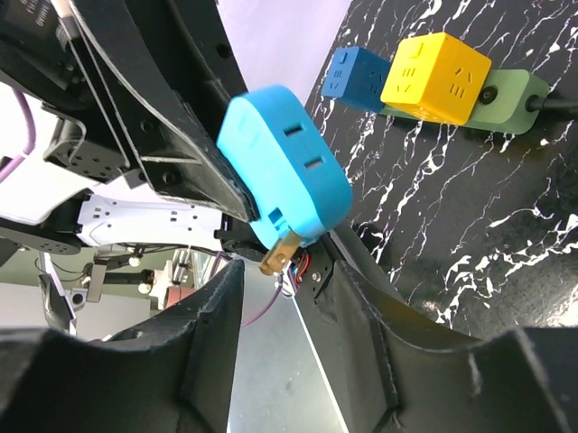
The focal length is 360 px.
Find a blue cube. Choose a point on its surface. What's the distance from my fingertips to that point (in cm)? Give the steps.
Where the fingertips would meet: at (288, 266), depth ≈ 14.9 cm
Blue cube: at (359, 70), depth ≈ 40.1 cm
Forward = object depth - fingertip depth = 40.1 - 14.9 = 25.2 cm
Right of the fingertips ≈ 7.8 cm
Down from the fingertips ≈ -19.0 cm
Distance = √(forward² + right² + down²) = √(25.2² + 7.8² + (-19.0)²) = 32.5 cm
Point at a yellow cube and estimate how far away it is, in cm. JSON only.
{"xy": [435, 77], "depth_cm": 28.8}
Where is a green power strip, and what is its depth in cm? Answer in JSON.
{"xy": [515, 90], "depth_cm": 28.4}
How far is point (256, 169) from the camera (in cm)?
13.3
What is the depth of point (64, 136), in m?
0.28
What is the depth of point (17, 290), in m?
2.24
